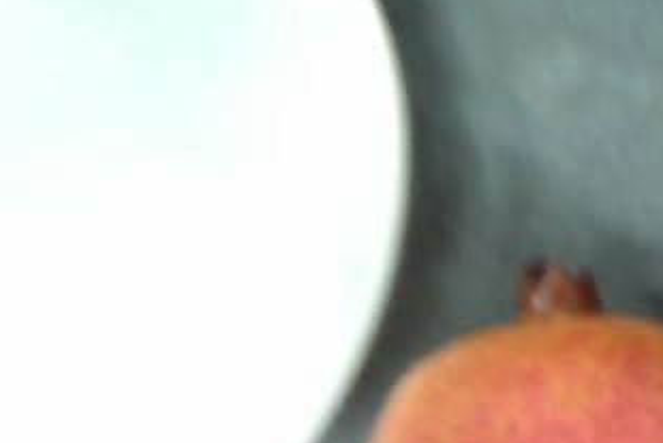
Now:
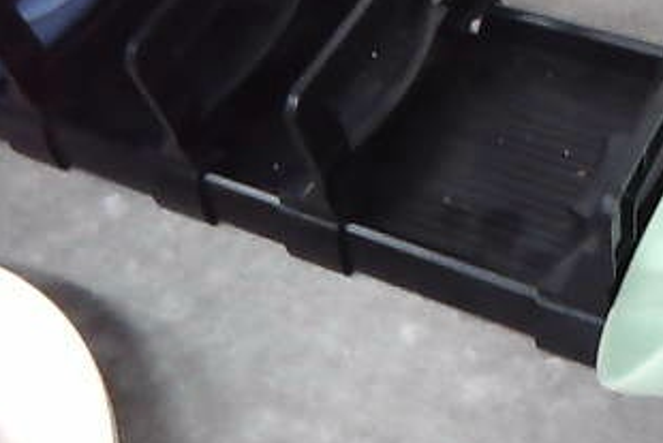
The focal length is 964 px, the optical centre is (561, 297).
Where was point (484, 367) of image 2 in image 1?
out of view
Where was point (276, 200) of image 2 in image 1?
out of view
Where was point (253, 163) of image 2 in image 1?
out of view
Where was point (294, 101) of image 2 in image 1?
out of view
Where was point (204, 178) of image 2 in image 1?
out of view
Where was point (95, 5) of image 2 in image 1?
out of view
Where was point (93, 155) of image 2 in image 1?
out of view
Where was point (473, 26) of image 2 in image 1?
out of view
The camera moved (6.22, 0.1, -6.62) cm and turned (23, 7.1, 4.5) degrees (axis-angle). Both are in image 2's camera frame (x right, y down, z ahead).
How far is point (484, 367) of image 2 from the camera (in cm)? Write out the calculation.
Same point in image 1: out of view, so can't triangulate
Estimated depth ≈ 29.7 cm
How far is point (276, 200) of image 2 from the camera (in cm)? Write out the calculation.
Same point in image 1: out of view, so can't triangulate
Estimated depth ≈ 31.1 cm
